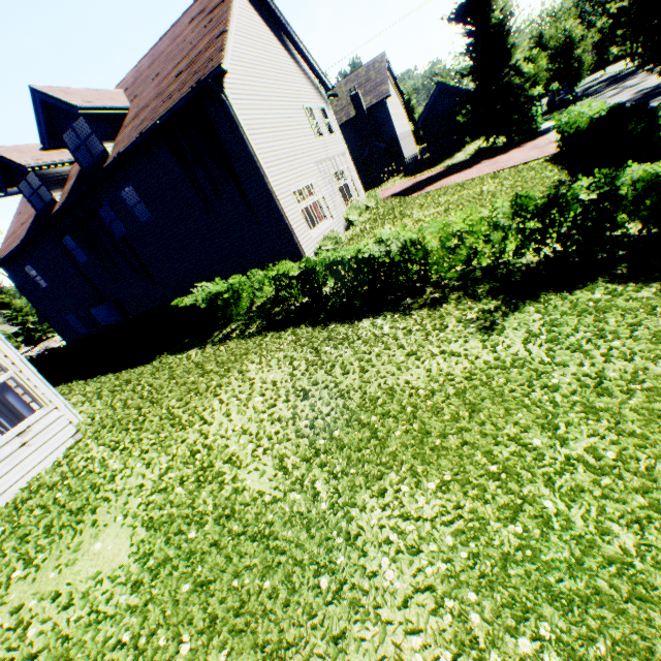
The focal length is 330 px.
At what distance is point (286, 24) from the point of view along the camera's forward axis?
50.6 ft

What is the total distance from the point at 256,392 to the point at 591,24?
8868cm

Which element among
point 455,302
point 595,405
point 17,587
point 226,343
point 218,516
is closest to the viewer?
point 595,405

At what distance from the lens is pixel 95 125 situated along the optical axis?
45.0 feet

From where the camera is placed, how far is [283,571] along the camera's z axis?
342cm

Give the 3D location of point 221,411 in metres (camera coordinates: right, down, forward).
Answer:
(-2.16, 1.61, 6.54)

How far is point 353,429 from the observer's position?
482 cm

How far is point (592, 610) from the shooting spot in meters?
2.48

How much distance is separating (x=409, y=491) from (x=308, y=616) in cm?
153

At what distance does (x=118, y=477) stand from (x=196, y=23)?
656 inches

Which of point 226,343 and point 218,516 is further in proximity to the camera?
point 226,343

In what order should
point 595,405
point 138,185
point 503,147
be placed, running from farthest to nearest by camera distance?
1. point 503,147
2. point 138,185
3. point 595,405

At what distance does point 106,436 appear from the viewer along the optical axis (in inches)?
277

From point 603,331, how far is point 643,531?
3034mm

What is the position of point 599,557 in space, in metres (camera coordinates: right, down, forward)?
(2.21, 1.86, 2.71)

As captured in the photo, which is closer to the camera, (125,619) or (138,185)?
(125,619)

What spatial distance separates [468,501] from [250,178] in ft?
40.7

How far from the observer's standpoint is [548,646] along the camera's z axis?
2.40m

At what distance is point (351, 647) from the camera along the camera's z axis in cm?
275

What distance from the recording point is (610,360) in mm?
4387

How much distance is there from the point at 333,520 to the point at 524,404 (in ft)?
8.97

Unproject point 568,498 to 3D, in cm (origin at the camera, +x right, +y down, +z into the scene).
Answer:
(226, 159, 314)

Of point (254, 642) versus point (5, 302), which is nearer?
point (254, 642)
